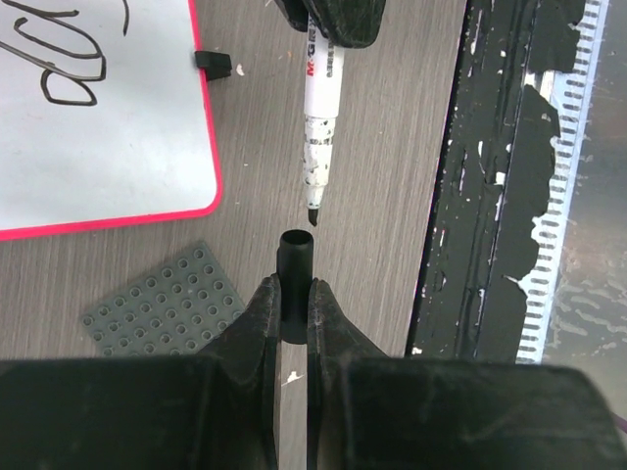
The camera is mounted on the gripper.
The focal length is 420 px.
Estimate the distance that separates the black cap at <296, 257> and the spot at pixel <549, 215>.
35.6 cm
Estimate the distance that separates the spot at pixel <501, 169> and the spot at pixel <319, 244>.
18.3 cm
Estimate the distance that separates the spot at pixel <152, 193> and the spot at pixel <400, 86>.
23.8 cm
Estimate the distance that separates the spot at pixel <249, 341> and the spot at pixel <135, 222>.
22.6 cm
Check whether the black cap at <296, 257> lies at a greater depth than the spot at pixel <501, 169>.
No
So how far away from us is the spot at pixel <152, 193> in this picture?
29.5 cm
